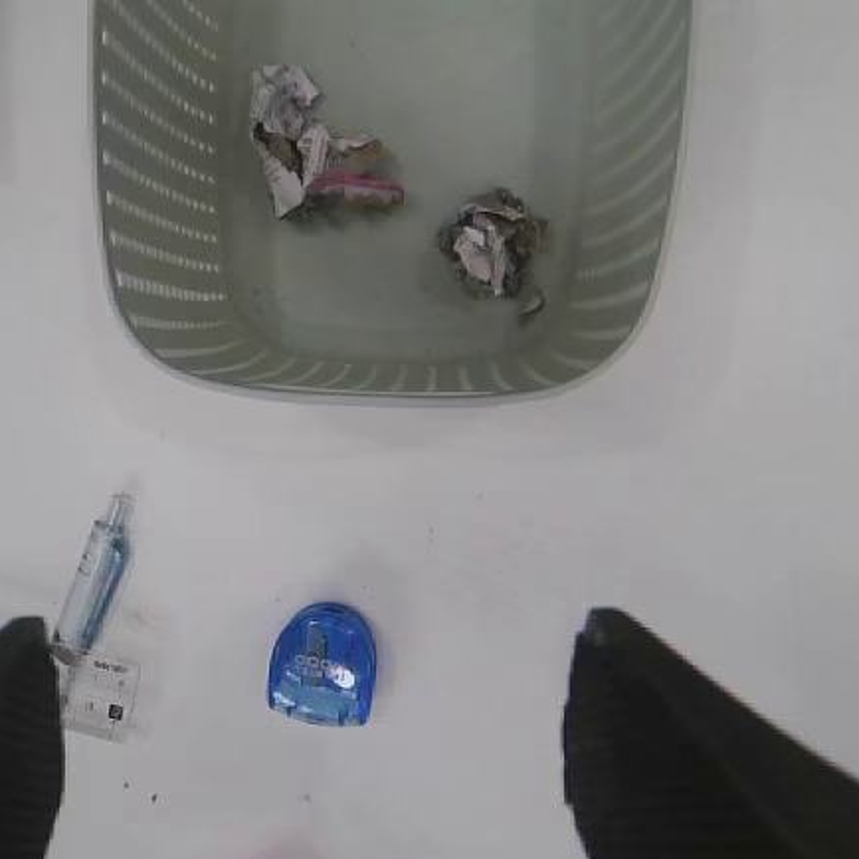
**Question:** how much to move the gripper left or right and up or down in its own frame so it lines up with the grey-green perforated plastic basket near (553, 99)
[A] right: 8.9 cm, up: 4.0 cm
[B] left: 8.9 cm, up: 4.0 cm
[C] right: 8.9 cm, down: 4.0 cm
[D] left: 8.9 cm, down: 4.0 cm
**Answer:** [A]

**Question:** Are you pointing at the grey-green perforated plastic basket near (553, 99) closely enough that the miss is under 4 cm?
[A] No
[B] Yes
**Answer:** [A]

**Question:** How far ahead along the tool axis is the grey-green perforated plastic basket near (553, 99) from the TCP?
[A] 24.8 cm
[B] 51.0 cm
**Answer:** [A]

